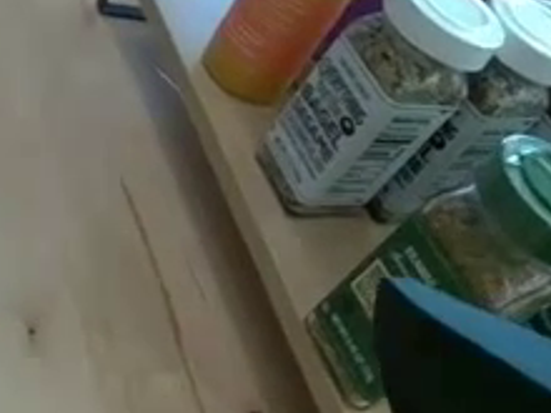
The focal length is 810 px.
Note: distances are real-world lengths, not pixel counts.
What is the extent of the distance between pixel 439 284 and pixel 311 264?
0.272 ft

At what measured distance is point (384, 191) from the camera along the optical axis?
1.264ft

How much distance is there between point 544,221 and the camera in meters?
0.262

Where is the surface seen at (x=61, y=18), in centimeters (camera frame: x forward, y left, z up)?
(44.9, 12.2, 10.8)

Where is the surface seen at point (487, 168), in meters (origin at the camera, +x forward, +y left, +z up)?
(0.275, -0.064, 0.012)

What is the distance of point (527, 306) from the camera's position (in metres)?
0.284

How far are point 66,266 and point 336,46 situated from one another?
0.146 meters

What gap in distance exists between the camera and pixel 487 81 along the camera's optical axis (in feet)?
1.153

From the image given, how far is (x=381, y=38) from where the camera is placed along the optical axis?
12.85 inches

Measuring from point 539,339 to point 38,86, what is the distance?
35.2cm

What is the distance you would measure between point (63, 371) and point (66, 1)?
0.243 metres

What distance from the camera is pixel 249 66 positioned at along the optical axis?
15.48 inches

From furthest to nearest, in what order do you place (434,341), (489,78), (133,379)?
(489,78)
(133,379)
(434,341)

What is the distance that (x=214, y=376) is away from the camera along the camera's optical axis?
35.0 cm

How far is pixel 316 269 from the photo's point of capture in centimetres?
35.8

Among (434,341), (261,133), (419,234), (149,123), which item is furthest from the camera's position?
(149,123)

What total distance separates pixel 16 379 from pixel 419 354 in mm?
233

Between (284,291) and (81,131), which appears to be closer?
(284,291)

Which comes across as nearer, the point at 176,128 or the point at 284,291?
the point at 284,291

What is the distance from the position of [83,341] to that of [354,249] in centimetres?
12.8

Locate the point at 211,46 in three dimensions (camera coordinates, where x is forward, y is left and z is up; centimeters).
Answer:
(40.5, 3.3, 8.0)

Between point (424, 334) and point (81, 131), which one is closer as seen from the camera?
point (424, 334)

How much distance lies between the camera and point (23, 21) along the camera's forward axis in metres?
0.430
